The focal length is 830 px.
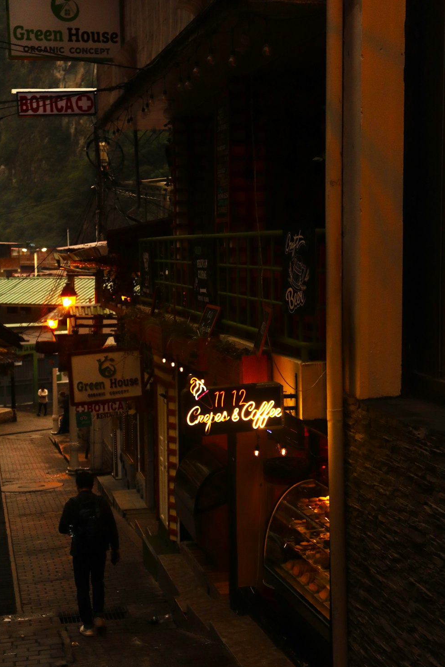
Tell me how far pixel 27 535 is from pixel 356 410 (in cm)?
1128

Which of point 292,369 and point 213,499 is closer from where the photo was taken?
point 292,369

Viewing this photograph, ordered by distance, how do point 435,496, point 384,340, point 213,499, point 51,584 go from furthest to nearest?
point 51,584, point 213,499, point 384,340, point 435,496

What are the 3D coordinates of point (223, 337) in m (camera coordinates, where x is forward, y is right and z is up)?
(9.16, 0.02, -0.04)

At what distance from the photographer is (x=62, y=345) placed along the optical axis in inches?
679

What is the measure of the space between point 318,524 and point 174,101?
24.2 ft

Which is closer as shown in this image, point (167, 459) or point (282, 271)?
point (282, 271)

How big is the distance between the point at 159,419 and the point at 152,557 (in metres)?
2.44

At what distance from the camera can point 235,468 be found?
9467mm

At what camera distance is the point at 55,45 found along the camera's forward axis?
13940mm

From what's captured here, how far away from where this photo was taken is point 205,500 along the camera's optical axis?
1067 centimetres

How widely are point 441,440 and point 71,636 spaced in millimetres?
6236

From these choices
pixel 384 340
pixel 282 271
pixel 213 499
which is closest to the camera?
pixel 384 340

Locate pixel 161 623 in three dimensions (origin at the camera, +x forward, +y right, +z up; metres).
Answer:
(10.68, -0.79, -3.76)

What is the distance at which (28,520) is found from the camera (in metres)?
17.2

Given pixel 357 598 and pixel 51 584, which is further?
pixel 51 584

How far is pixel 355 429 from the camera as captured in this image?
6.30m

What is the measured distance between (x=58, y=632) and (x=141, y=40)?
29.4ft

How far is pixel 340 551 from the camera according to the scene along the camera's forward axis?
6.41 meters

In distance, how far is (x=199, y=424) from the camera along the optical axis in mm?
7299

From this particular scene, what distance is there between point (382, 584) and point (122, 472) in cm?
1366

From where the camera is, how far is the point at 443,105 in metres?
5.78

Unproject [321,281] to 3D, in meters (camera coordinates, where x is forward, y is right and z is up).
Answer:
(7.17, 0.86, 0.45)
